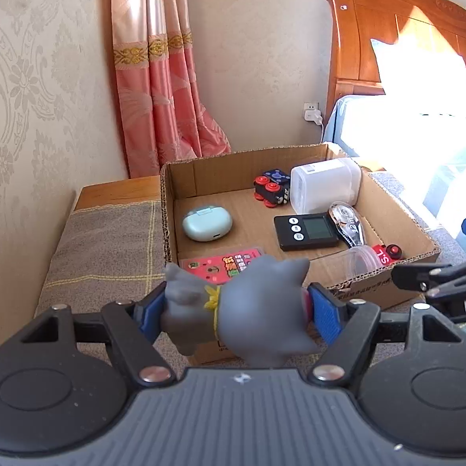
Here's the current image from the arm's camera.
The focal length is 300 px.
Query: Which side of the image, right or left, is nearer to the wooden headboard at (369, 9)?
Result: right
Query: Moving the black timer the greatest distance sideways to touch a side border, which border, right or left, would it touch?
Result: left
